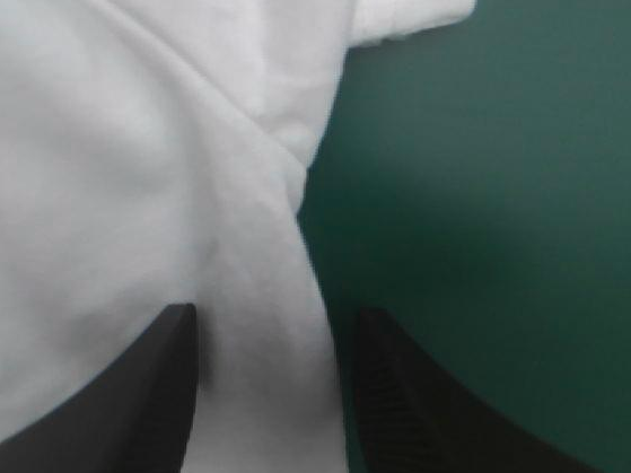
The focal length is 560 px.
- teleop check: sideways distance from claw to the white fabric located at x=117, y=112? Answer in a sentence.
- I'd say 34 mm left.
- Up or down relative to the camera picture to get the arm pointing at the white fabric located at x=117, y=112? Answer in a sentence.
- Shift up.
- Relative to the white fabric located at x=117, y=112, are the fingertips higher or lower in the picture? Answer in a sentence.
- The fingertips are lower in the picture.
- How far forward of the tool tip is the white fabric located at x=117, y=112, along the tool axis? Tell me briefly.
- Estimated 15 mm.
